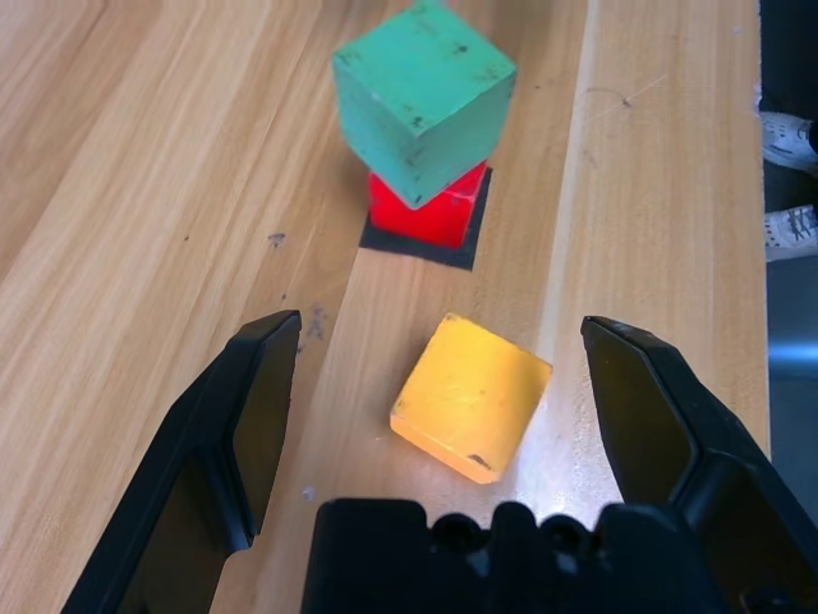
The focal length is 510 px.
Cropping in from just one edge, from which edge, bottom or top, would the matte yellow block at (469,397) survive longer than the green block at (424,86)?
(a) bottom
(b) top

b

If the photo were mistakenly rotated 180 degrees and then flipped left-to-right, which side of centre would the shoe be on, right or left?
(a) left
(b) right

b

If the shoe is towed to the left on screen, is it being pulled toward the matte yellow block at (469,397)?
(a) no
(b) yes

b

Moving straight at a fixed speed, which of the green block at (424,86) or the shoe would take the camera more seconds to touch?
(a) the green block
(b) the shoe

b

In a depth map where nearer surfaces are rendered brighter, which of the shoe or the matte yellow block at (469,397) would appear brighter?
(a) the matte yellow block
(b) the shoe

a

